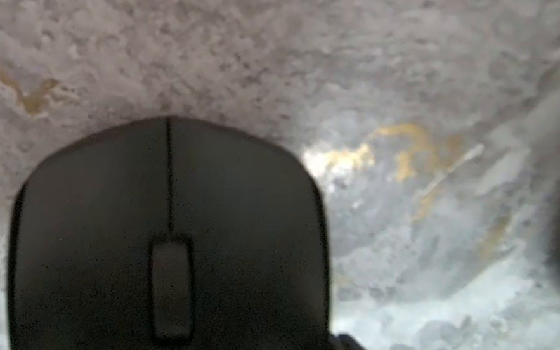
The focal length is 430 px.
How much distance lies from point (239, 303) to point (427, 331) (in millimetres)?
64

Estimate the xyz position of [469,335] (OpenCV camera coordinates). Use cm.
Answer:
(4.3, 3.5, 13.0)

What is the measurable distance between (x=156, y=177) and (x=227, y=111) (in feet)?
0.059

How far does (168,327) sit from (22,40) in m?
0.051

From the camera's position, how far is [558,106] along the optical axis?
0.096 metres

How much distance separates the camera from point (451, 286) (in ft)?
0.386

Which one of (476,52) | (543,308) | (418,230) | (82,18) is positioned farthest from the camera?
(543,308)

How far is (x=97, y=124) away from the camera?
0.234 ft

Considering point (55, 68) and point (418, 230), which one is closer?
point (55, 68)

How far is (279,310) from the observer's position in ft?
0.268

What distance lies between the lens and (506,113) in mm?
93

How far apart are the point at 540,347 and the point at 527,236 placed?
0.039m

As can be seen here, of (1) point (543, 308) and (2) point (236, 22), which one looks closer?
(2) point (236, 22)

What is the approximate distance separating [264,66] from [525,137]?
0.175 ft

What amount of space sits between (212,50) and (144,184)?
0.079 ft

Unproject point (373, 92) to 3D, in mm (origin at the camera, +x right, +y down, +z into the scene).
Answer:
(16, -14, 83)

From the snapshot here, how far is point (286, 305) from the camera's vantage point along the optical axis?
0.082 m

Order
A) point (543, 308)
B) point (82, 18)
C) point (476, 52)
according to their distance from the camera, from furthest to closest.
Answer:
1. point (543, 308)
2. point (476, 52)
3. point (82, 18)

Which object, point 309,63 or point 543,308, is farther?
point 543,308

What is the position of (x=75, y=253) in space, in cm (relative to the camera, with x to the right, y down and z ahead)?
(-3.4, 1.3, 6.7)

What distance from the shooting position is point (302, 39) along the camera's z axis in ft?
0.242

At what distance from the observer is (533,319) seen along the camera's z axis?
131mm

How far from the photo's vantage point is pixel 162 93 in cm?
7.2
